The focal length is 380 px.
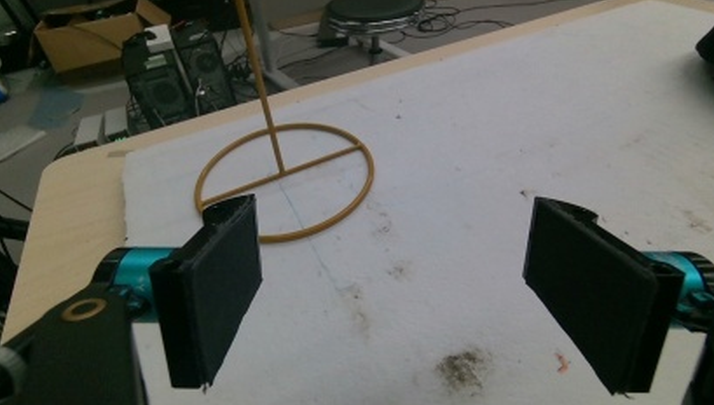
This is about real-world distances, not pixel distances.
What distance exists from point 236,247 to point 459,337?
0.585 feet

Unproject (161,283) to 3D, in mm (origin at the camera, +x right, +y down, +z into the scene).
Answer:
(-35, 14, 67)

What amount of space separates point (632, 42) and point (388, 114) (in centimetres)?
35.3

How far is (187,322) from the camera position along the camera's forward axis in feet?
0.223

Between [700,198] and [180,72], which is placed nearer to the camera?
[700,198]

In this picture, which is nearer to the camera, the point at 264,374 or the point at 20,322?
the point at 264,374

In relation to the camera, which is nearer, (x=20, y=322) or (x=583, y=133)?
(x=20, y=322)

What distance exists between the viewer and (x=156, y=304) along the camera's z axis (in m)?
0.068

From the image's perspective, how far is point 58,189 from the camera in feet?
1.286

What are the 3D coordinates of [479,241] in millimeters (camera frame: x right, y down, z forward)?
(88, 28, 275)

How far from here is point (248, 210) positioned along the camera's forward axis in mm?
95

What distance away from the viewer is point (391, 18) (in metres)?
1.092

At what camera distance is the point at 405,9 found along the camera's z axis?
1.118 meters

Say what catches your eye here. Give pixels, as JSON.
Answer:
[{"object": "yellow wire stand", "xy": [280, 171]}]

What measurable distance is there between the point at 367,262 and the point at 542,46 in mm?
417

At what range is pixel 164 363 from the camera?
0.228 meters

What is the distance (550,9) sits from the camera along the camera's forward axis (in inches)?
93.71

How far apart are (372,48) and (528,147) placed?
3.500 ft
